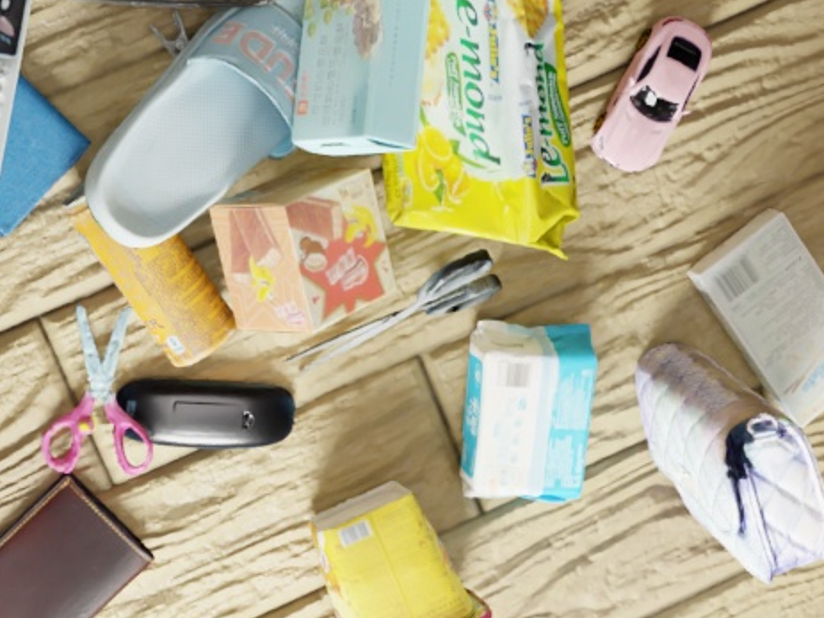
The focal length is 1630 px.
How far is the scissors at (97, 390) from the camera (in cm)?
118.8
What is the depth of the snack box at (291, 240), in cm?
115.3
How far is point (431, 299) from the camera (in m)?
1.194
